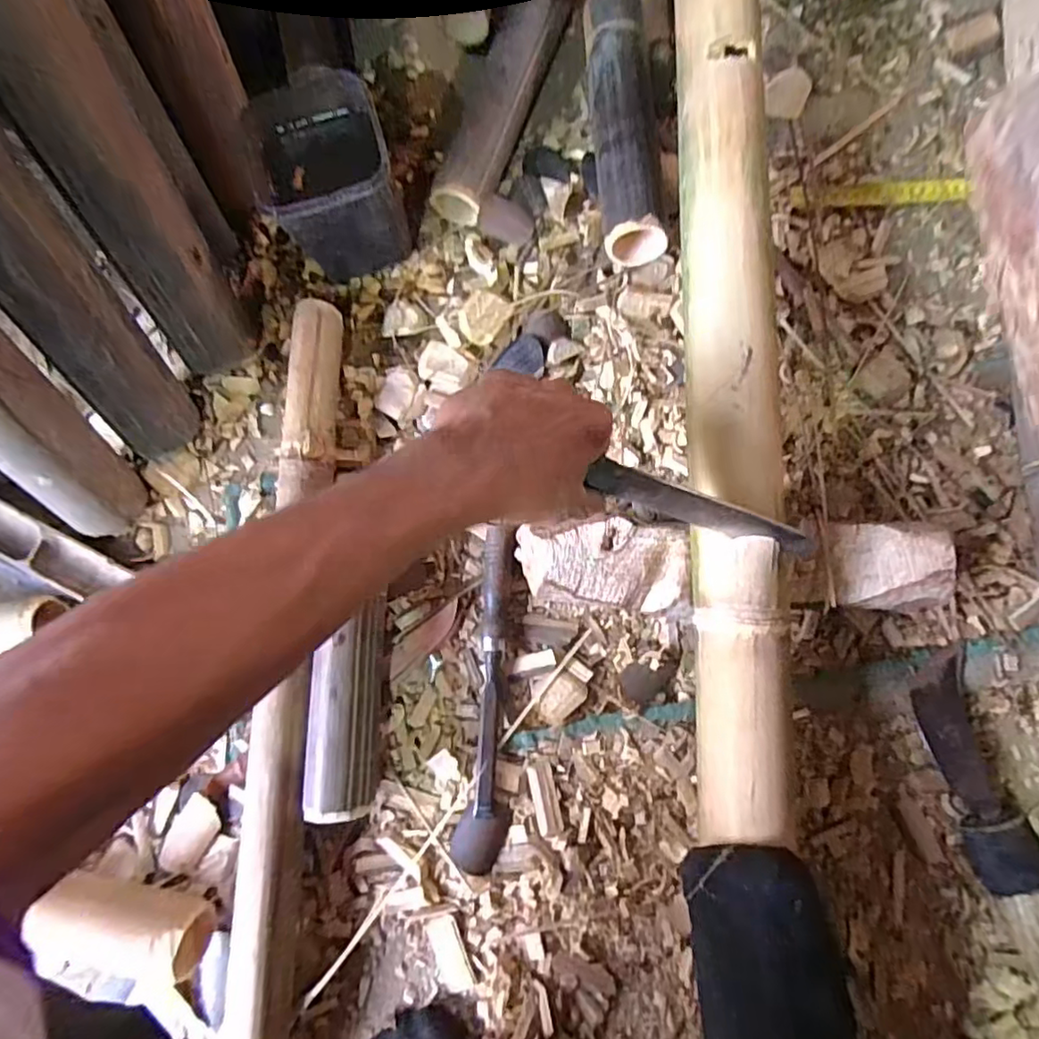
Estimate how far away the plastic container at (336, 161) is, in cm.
53.5
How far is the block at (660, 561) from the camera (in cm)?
49.8
